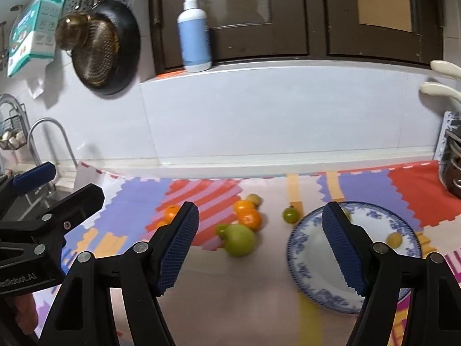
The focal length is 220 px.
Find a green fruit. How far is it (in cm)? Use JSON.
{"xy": [239, 243], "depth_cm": 28.2}
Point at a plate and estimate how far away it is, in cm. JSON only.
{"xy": [314, 268], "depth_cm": 26.0}
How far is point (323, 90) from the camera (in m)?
0.397
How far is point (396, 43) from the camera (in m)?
0.395
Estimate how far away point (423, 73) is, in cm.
36.8
